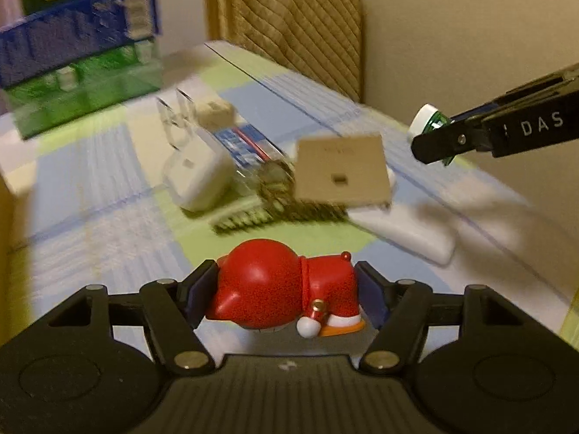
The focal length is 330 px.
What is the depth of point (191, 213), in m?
0.286
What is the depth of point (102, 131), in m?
0.408
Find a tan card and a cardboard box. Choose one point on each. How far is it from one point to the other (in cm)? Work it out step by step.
Tan card: pixel (334, 169), depth ≈ 29.2 cm
Cardboard box: pixel (119, 15), depth ≈ 38.7 cm
Offset across the image ≈ 37.5 cm
Depth offset = 38.7 - 29.2 = 9.5 cm
Total distance = sqrt(offset across the image^2 + depth offset^2) = sqrt(37.5^2 + 9.5^2) = 38.7 cm
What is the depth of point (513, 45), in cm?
58.2
